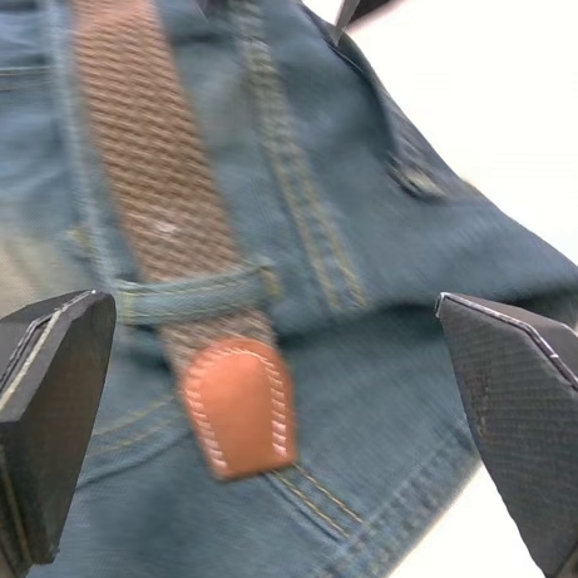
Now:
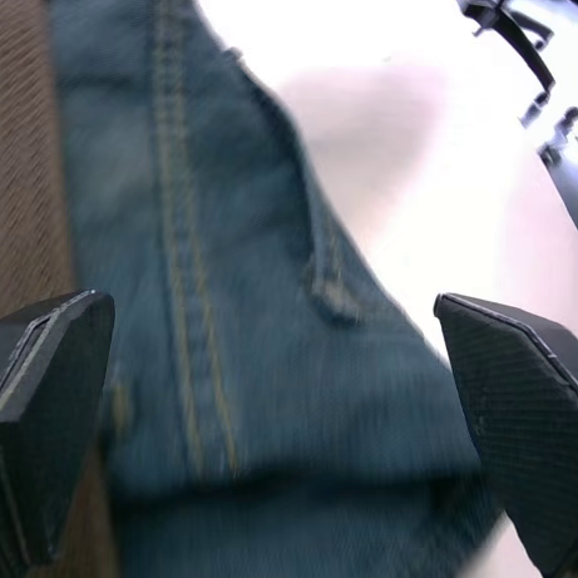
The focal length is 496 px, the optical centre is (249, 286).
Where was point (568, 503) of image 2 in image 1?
on the gripper
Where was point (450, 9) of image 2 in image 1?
out of view
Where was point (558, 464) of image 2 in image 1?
on the gripper
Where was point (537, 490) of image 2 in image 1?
on the gripper
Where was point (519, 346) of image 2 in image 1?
on the gripper
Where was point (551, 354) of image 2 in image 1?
on the gripper
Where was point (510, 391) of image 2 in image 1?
on the gripper
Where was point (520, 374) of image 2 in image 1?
on the gripper
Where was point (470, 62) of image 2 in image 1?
out of view
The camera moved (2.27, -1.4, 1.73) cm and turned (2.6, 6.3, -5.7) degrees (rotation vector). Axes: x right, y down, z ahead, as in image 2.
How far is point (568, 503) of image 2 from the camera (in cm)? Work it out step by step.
In image 1: it moves with the camera, so can't triangulate
Depth by eye ≈ 6.4 cm
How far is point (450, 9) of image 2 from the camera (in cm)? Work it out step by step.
In image 1: out of view, so can't triangulate
Depth by eye ≈ 41.8 cm
